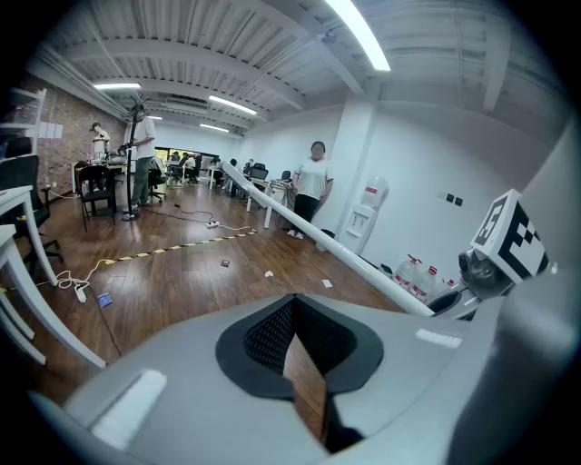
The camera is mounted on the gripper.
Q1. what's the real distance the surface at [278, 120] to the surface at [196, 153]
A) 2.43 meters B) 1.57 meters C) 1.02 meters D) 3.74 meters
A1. D

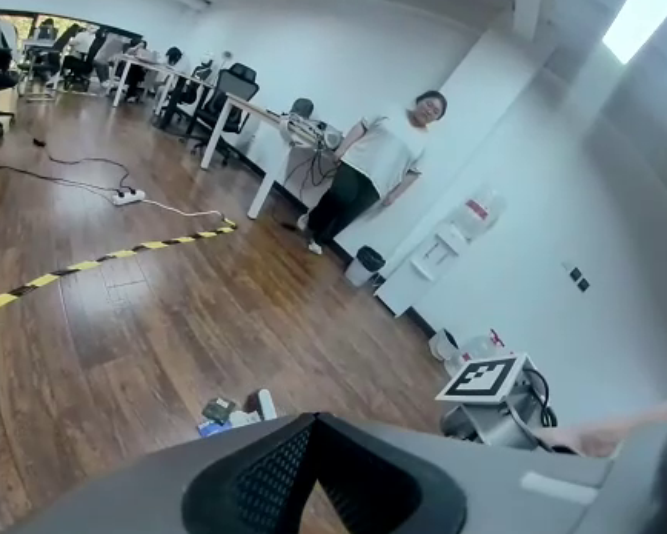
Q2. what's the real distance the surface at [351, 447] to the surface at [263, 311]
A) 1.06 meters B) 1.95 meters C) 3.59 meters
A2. A

